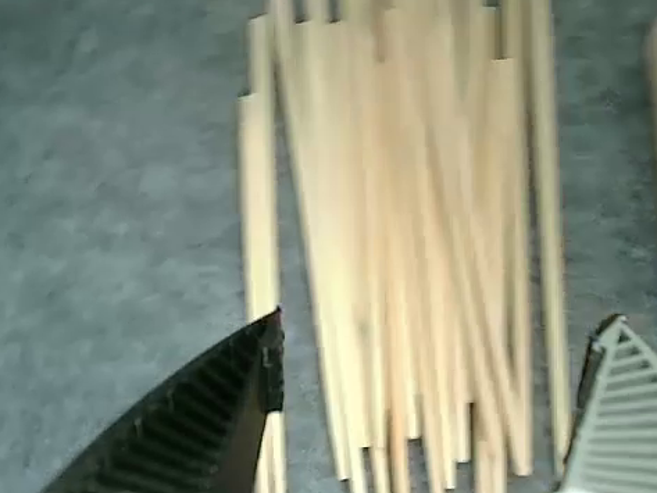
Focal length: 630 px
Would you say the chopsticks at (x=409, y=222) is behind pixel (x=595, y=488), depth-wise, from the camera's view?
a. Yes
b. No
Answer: a.
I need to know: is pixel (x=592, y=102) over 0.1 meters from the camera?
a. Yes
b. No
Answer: a.
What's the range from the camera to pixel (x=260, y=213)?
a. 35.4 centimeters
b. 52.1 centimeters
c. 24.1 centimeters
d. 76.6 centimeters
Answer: c.
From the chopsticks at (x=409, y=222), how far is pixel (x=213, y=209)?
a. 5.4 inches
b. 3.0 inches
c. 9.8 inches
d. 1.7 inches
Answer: b.
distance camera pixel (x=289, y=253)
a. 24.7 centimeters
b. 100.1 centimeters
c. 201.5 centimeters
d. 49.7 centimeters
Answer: a.
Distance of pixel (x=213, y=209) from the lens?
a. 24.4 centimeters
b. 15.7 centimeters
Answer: a.
